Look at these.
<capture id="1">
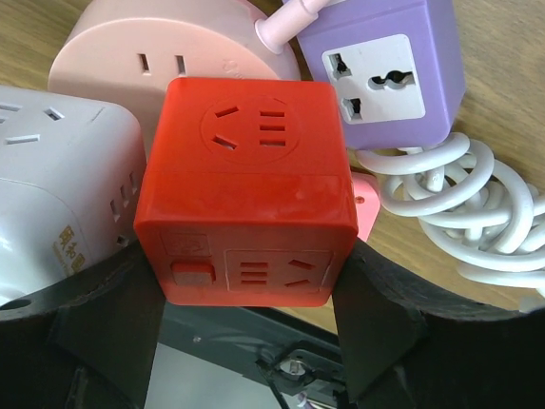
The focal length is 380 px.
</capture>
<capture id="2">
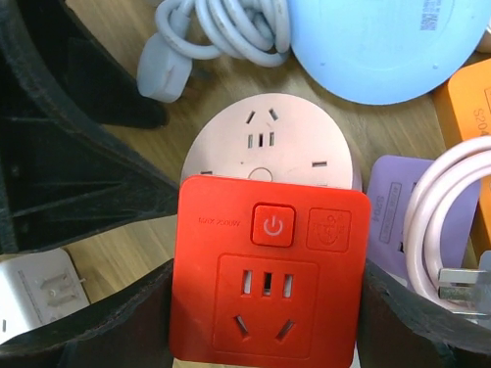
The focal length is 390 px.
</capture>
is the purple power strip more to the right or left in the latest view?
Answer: Right.
